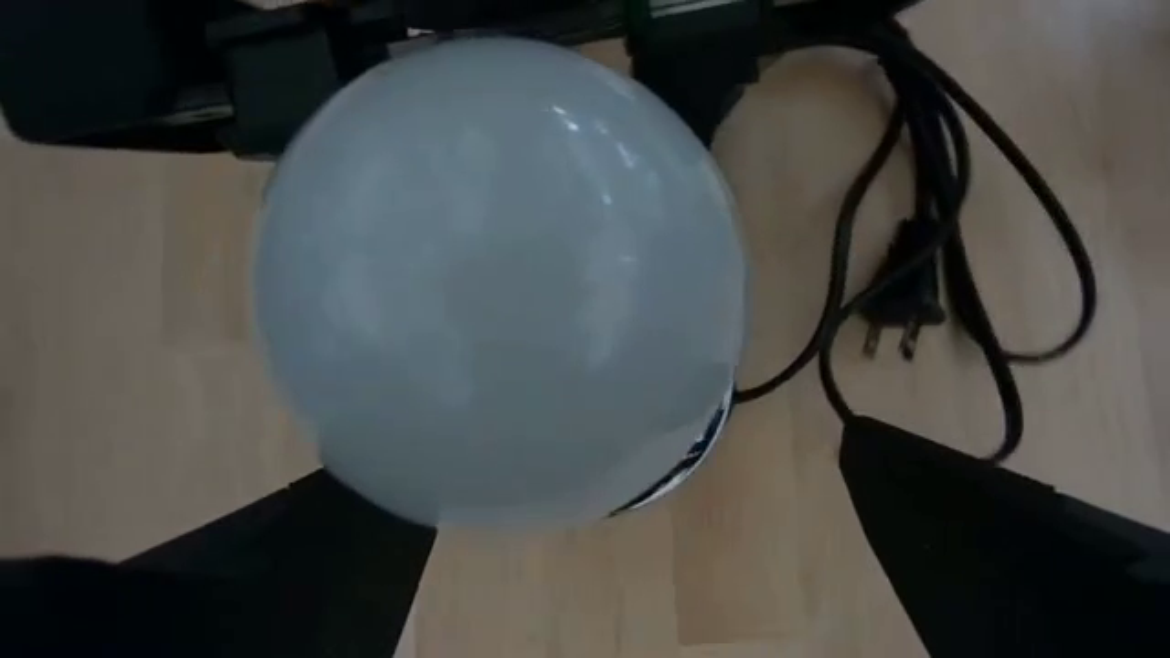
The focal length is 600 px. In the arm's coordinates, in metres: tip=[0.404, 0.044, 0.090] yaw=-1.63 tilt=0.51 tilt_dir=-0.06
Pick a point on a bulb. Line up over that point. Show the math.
Bulb: at (498, 276)
Where the gripper would land: (647, 433)
Offset right in the picture ≈ -0.020 m
Offset up in the picture ≈ 0.017 m
Picture right, in the arm's axes = (cos(yaw), sin(yaw)) = (cos(-1.63), sin(-1.63)) = (-0.059, -0.998)
Picture up, in the arm's axes = (-sin(yaw), cos(yaw)) = (0.998, -0.059)
Move = offset right × picture right + offset up × picture up = -0.020 × (-0.059, -0.998) + 0.017 × (0.998, -0.059) = (0.018, 0.019) m
Goal = tip + move = (0.404, 0.044) + (0.018, 0.019) = (0.422, 0.063) m
Distance to move = √(0.018² + 0.019²) = 0.026 m
Lined up to begin with (within 0.02 m)? 0.026 ≥ 0.02, so no
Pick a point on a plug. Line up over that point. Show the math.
Plug: at (904, 307)
Where the gripper would land: (647, 433)
Offset right in the picture ≈ 0.101 m
Offset up in the picture ≈ 0.042 m
Picture right, in the arm's axes = (cos(yaw), sin(yaw)) = (cos(-1.63), sin(-1.63)) = (-0.059, -0.998)
Picture up, in the arm's axes = (-sin(yaw), cos(yaw)) = (0.998, -0.059)
Move = offset right × picture right + offset up × picture up = 0.101 × (-0.059, -0.998) + 0.042 × (0.998, -0.059) = (0.036, -0.103) m
Goal = tip + move = (0.404, 0.044) + (0.036, -0.103) = (0.440, -0.059) m
Distance to move = √(0.036² + (-0.103)²) = 0.109 m
Lined up to begin with (within 0.02 m)? 0.109 ≥ 0.02, so no
